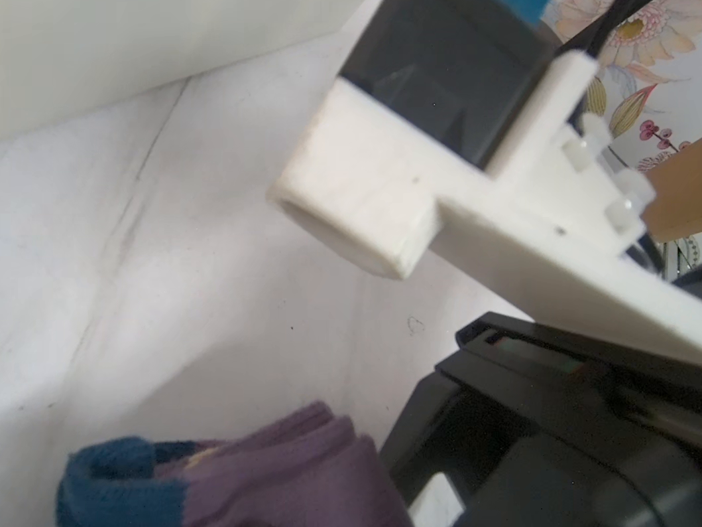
pixel (678, 188) camera range = 0.496 m
closest between pixel (161, 323) and pixel (306, 141) = Pixel (306, 141)
distance to pixel (213, 337) minus distance to pixel (394, 137) = 0.052 m
sensor-to-pixel (219, 327) distance = 0.135 m
viewer distance to pixel (345, 321) = 0.177 m
